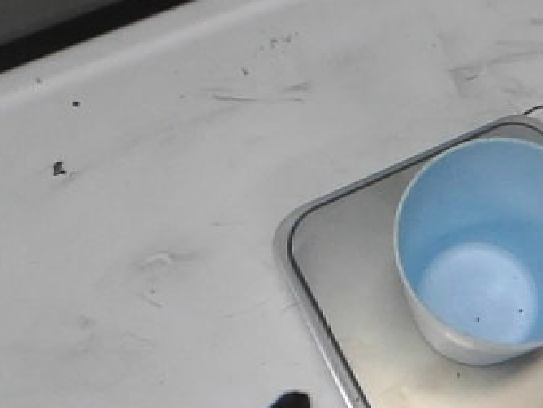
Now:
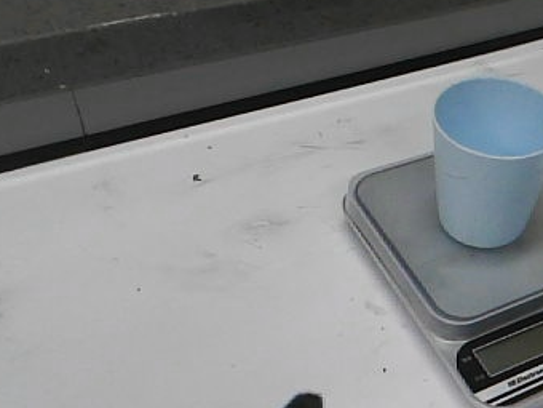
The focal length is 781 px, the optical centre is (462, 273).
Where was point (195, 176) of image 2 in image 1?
[57, 165]
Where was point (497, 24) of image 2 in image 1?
out of view
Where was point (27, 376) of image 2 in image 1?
out of view
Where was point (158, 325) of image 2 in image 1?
out of view
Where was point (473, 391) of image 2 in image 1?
out of view
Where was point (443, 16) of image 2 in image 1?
out of view
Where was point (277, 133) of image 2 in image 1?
[178, 71]
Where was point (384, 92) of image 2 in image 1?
out of view
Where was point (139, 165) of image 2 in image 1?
out of view
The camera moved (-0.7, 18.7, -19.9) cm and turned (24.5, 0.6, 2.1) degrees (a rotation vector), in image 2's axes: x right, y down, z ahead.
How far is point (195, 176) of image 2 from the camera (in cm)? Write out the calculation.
In image 1: (57, 165)
Lens distortion: small
With the camera's turn undone = (57, 165) rotated by (-24.5, -0.6, -2.1) degrees = (33, 523)
Disparity in y = 523 - 176 = 347 px
Pixels from centre = 523 - 273 = 250 px
Depth = (focal length × move down - pixels from centre × move ahead) / disparity = (781 × 18.7 - 250 × (-19.9)) / 347 = (14604.7 - (-4975)) / 347 = 19579.7 / 347 = 56.4 cm
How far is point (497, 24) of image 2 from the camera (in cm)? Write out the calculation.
In image 1: out of view, so can't triangulate
Estimated depth ≈ 71.4 cm
